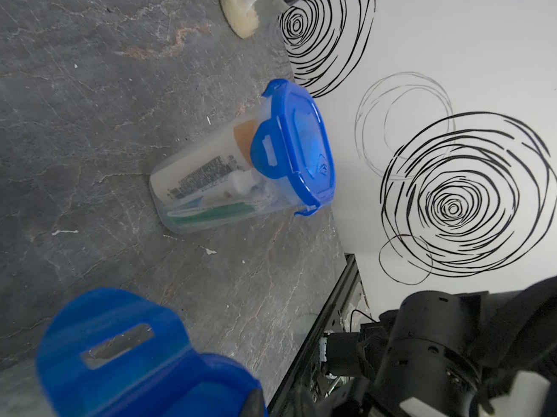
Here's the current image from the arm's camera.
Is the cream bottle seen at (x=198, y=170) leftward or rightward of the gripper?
Left

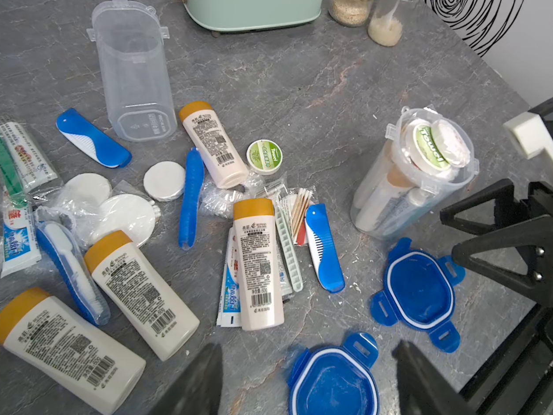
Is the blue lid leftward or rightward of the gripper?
Right

